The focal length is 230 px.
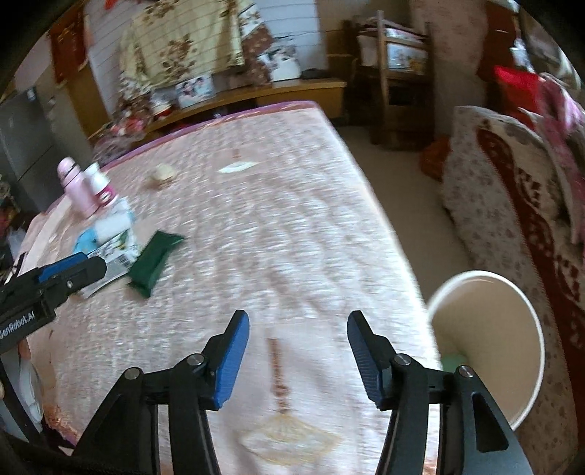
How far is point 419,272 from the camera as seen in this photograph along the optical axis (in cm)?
70.2

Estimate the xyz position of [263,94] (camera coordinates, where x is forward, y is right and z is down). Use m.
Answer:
(1.084, -0.187, -0.997)

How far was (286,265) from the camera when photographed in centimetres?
22.0

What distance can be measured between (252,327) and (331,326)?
6.7 centimetres

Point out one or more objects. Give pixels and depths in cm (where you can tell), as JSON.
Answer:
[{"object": "flat pale wrapper", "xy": [238, 167], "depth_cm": 35.6}, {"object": "crumpled beige scrap", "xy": [163, 174], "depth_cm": 33.6}, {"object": "white bin", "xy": [486, 344]}, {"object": "wooden chair", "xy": [395, 73]}]

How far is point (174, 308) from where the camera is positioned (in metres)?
0.204

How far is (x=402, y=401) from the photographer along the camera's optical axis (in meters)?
0.052

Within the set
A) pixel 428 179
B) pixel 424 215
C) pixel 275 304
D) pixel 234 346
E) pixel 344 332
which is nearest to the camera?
pixel 234 346

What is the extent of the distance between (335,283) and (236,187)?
0.211 meters

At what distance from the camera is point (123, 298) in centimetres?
21.9

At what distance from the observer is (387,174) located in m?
1.046

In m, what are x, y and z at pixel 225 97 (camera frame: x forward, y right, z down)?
(1.105, -0.436, -1.023)

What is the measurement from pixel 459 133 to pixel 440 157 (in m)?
0.396

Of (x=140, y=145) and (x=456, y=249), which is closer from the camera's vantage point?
(x=456, y=249)

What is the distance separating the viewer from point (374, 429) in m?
0.121

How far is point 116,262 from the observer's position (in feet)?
0.712

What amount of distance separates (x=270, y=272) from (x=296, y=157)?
8.96 inches

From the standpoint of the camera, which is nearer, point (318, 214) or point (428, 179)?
point (318, 214)
